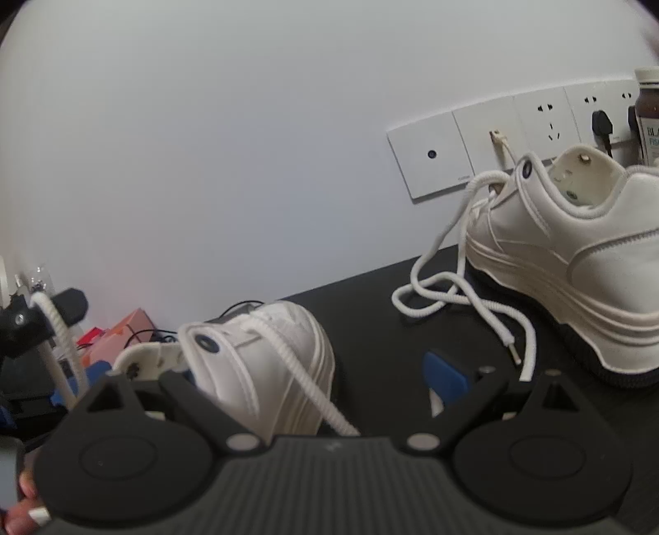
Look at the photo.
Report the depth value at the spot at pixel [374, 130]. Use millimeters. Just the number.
361
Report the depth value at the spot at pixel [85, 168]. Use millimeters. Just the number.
465
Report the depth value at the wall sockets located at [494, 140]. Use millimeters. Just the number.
321
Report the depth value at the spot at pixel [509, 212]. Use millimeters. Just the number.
190
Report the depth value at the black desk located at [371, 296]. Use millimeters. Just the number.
357
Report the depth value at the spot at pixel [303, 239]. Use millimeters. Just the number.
444
